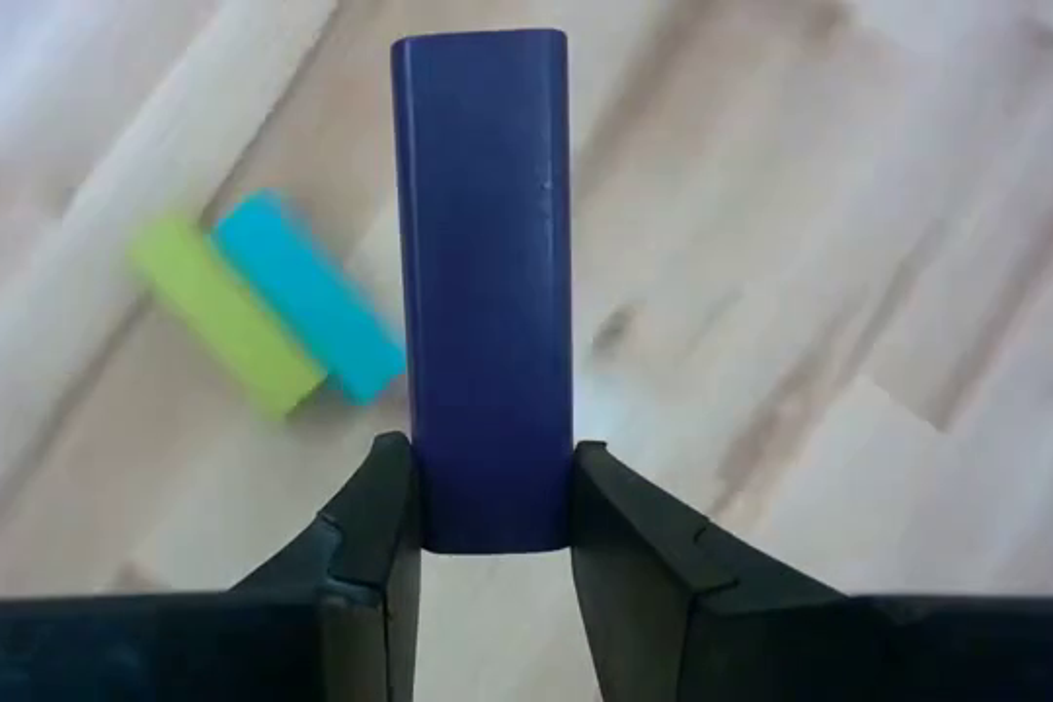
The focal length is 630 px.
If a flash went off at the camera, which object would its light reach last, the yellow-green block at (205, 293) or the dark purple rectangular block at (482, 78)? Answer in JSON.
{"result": "the yellow-green block"}
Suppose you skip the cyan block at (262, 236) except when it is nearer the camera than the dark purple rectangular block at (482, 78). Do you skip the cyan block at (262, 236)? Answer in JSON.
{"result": "yes"}
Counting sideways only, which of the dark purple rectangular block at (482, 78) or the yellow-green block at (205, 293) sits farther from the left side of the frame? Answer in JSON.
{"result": "the dark purple rectangular block"}
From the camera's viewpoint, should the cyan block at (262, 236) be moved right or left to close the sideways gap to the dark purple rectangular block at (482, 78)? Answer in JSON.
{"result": "right"}
